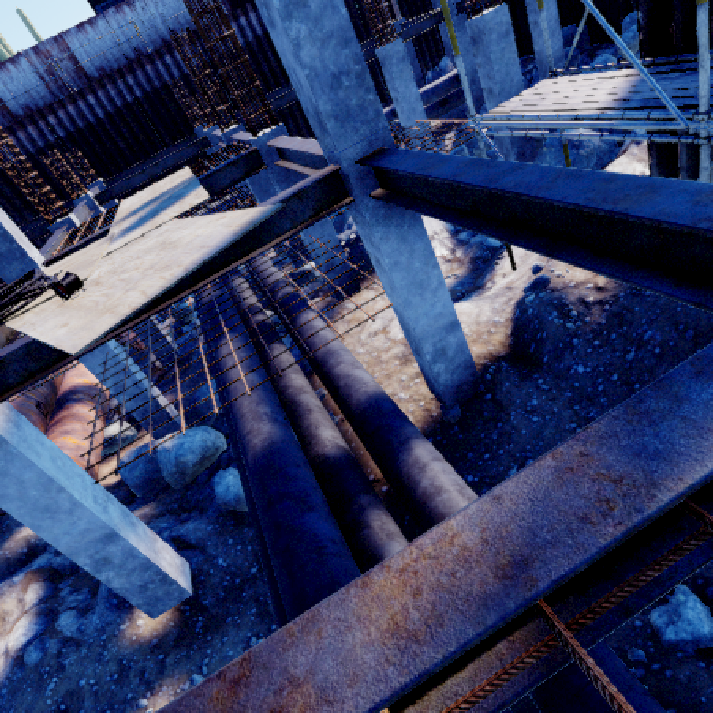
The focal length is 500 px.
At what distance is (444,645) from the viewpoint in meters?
1.08

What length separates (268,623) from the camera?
6862mm

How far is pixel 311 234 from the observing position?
1068cm

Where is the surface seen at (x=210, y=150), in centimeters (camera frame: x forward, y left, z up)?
(2323, 623, 879)

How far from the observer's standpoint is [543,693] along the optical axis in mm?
3228

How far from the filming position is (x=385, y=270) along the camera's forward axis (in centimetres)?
617

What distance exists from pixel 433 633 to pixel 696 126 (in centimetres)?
543

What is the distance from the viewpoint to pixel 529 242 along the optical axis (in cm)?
323

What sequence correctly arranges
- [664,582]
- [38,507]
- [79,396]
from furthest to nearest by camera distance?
1. [79,396]
2. [38,507]
3. [664,582]

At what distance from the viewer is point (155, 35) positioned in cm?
2716

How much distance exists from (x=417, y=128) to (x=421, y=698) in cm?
1492

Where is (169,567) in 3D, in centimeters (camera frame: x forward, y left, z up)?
(677, 252, -288)

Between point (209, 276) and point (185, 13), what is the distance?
27690mm

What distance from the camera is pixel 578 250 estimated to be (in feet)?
9.52

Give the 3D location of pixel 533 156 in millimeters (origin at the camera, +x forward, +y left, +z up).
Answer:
(11698, -4070, 4474)

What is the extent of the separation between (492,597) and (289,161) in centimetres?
928

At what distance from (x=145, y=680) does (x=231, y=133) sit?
41.5 ft

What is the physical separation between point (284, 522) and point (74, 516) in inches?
115

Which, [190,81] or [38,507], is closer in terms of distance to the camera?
[38,507]

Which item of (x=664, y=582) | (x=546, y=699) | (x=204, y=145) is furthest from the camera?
(x=204, y=145)

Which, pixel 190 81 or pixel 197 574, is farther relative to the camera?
pixel 190 81

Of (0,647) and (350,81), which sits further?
(0,647)

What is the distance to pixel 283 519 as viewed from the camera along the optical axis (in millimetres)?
4572
